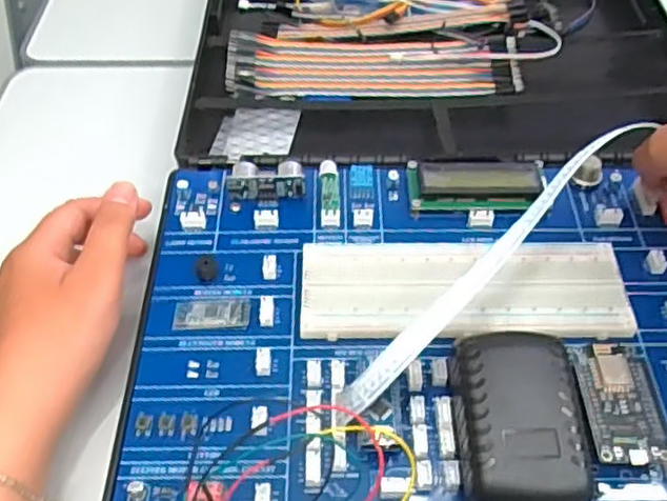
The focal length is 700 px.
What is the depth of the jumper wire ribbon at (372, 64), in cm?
51.1
